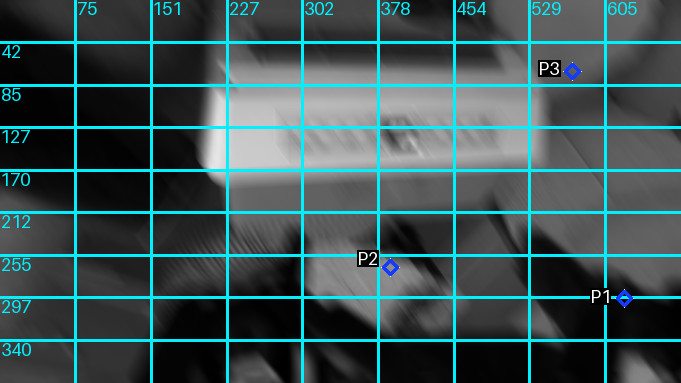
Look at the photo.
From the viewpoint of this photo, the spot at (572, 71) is 87.5 cm away.
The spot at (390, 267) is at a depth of 98.7 cm.
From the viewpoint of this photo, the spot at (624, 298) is 10.7 cm away.
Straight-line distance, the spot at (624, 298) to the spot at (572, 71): 93.3 cm.
